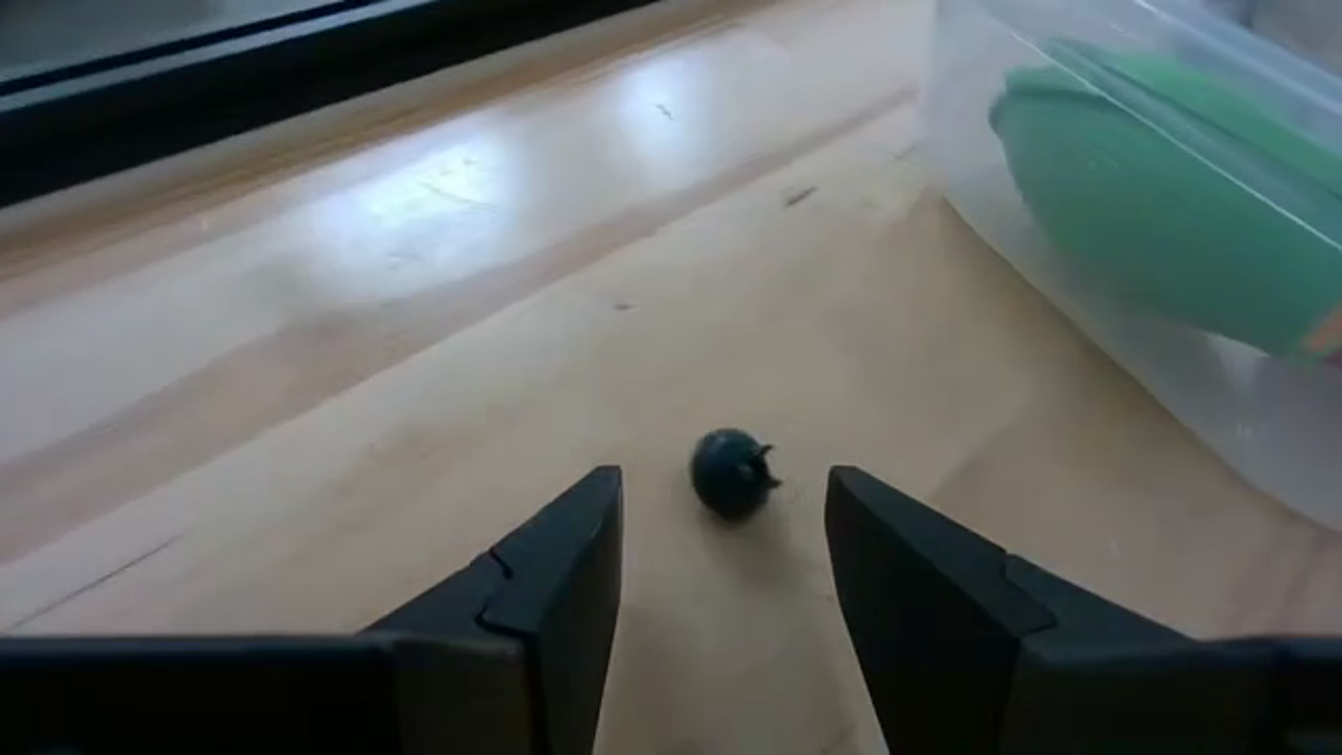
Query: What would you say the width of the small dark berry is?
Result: 0.6 inches
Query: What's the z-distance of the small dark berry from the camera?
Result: 4.8 inches
